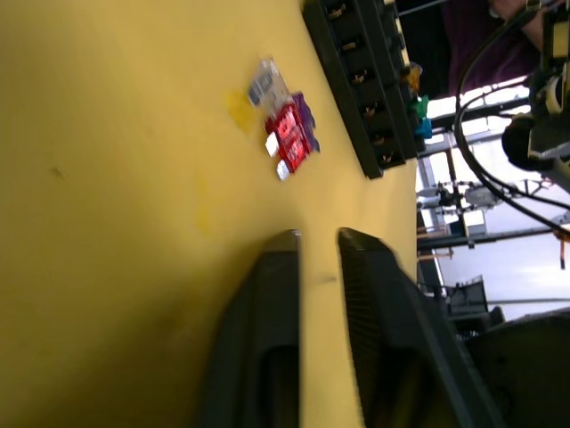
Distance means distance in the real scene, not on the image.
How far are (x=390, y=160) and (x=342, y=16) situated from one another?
76 mm

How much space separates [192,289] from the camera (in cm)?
6.6

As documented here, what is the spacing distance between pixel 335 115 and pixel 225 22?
0.266ft

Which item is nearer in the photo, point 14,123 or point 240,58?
point 14,123

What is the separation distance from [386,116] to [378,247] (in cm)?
10.5

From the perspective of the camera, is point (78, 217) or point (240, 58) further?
point (240, 58)

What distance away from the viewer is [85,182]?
5.2 centimetres

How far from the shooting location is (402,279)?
7.2 cm

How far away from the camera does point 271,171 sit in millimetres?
99

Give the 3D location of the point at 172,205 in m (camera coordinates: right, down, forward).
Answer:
(-0.021, -0.001, 0.065)

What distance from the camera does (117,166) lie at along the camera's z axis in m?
0.057

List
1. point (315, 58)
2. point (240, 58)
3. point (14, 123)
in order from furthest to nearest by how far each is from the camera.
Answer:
point (315, 58) > point (240, 58) > point (14, 123)

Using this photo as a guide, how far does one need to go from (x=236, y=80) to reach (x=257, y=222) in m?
0.038

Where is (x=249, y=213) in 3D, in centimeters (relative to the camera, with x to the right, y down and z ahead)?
(-0.9, 0.0, 8.7)

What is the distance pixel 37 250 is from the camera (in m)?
0.044

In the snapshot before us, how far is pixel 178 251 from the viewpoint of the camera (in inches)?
2.56

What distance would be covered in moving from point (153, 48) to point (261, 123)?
37 millimetres

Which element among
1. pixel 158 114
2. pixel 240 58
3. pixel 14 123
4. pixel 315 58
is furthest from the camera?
pixel 315 58

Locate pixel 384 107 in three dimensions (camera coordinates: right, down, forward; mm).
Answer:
(48, -51, 169)

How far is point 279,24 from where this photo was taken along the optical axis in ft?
0.398

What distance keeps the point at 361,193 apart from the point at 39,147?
0.146m

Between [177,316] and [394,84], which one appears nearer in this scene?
[177,316]

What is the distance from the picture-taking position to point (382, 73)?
0.528 ft
